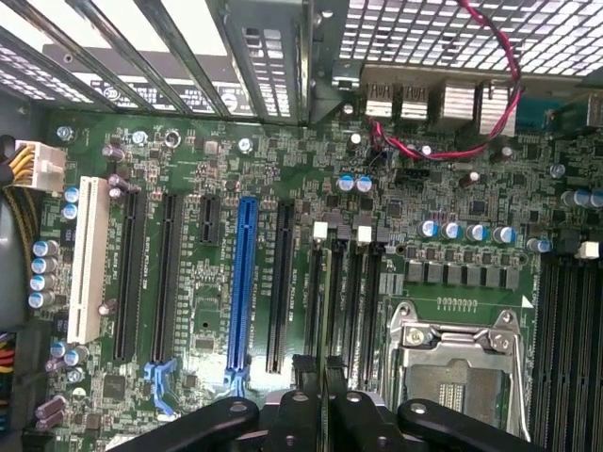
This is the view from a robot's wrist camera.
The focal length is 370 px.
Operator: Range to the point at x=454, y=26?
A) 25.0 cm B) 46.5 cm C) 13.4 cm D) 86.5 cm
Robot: C
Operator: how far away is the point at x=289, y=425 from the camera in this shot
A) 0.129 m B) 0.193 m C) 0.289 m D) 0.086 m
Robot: D
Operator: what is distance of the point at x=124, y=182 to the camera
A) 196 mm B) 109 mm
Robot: A
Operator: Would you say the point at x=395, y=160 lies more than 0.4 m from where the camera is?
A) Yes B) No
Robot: B
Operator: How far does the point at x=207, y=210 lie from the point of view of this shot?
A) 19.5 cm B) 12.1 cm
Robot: A
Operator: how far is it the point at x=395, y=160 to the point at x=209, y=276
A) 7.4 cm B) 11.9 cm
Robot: B
